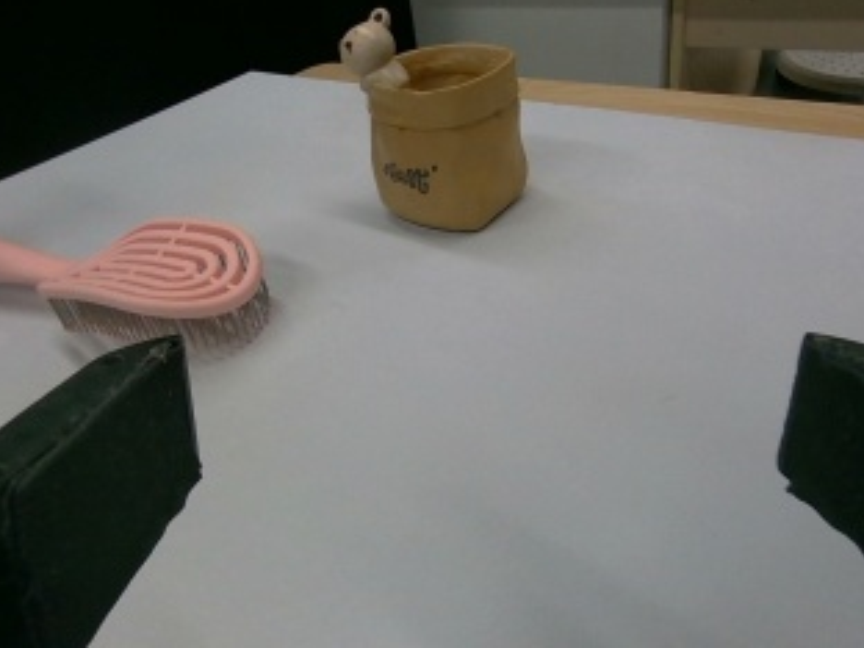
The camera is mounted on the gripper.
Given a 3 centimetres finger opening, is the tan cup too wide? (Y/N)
Y.
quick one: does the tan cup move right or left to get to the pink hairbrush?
left
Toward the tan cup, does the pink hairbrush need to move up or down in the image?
up
